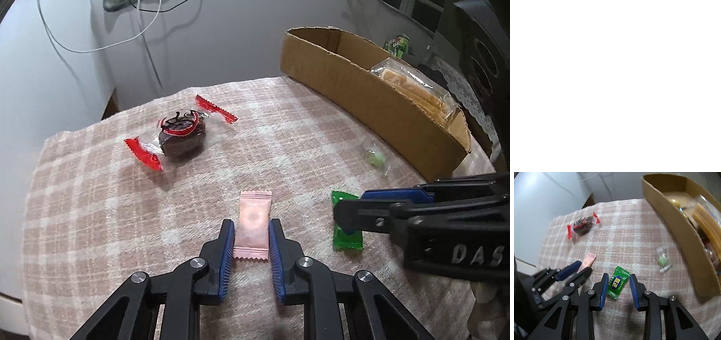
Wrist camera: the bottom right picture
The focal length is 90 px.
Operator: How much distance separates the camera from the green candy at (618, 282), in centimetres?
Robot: 12.0 cm or so.
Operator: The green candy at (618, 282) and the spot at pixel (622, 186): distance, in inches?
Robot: Around 23.6 in.
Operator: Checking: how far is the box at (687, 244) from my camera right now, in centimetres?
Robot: Looks like 8.5 cm.
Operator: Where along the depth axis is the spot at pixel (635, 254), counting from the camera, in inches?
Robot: Roughly 5.3 in.
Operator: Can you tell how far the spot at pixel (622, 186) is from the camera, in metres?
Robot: Around 0.437 m.
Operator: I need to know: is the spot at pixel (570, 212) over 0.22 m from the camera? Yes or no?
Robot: Yes.
